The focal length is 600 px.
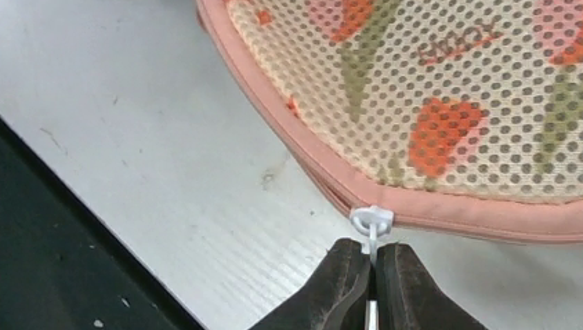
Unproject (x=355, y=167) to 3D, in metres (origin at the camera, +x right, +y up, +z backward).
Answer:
(0.016, -0.001, -0.146)

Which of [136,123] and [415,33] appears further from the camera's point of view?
[136,123]

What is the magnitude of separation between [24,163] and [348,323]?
23.4 centimetres

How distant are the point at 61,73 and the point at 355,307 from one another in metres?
0.237

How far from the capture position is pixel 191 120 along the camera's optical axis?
10.21 inches

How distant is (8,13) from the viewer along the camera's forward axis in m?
0.323

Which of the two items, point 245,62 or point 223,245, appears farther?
point 223,245

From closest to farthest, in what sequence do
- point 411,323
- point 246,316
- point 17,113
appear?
point 411,323 < point 246,316 < point 17,113

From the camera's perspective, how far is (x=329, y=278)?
0.373 ft

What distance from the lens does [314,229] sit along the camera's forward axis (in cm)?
22.3

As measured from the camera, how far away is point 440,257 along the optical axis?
0.657 ft

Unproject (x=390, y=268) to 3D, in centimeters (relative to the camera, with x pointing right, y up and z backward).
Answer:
(2.0, -2.1, -11.8)

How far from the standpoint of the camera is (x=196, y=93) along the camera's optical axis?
0.858 feet

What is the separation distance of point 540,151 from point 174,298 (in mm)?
162

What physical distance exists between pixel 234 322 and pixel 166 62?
0.117 m

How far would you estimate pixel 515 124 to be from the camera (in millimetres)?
134

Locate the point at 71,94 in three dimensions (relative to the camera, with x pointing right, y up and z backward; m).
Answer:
(-0.099, 0.032, -0.291)

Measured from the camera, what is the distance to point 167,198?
25.4cm

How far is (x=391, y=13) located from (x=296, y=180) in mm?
87

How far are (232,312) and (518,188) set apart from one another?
132mm

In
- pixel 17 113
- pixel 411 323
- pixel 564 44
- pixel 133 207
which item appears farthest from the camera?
pixel 17 113

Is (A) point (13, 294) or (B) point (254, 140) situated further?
(A) point (13, 294)

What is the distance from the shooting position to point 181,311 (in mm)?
240
